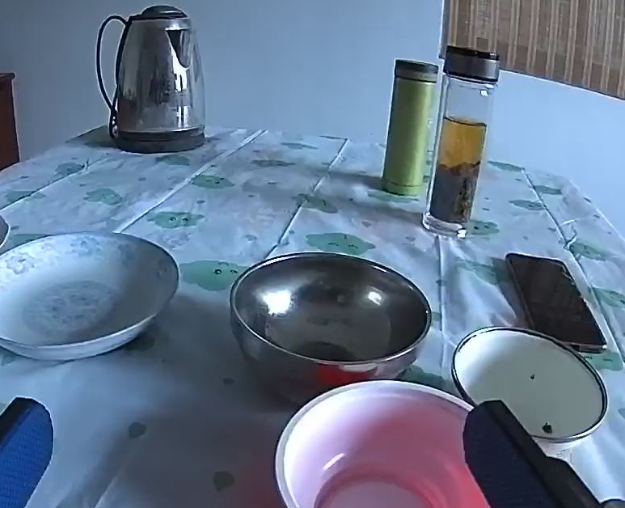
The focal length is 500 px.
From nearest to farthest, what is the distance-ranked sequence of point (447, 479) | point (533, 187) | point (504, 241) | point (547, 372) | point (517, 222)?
1. point (447, 479)
2. point (547, 372)
3. point (504, 241)
4. point (517, 222)
5. point (533, 187)

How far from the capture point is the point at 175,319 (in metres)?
0.379

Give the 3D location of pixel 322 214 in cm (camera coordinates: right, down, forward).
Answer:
(1.2, -4.7, 59.4)

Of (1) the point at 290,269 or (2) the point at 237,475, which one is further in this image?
(1) the point at 290,269

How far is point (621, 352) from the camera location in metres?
0.388

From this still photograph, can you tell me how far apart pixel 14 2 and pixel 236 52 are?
1.318m

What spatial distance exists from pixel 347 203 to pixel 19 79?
2.408 metres

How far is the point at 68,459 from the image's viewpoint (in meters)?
0.242

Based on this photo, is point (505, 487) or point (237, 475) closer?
point (505, 487)

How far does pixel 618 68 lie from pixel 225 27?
1661 mm

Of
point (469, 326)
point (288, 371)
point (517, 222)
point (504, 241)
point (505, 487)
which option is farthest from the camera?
point (517, 222)

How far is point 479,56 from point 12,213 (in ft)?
1.892

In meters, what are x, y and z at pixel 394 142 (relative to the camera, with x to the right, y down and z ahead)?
(0.115, -0.154, 0.675)

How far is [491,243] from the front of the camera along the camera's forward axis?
0.570 m

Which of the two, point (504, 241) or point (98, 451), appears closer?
point (98, 451)

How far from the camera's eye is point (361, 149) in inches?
35.06

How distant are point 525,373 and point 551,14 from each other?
187.9cm

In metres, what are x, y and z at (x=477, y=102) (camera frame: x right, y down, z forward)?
(0.187, -0.167, 0.516)

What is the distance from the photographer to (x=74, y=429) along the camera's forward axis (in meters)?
0.262

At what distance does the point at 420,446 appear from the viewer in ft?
0.837

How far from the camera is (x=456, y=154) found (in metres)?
0.549

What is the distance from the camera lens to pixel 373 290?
352 millimetres

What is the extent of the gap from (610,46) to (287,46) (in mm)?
1356
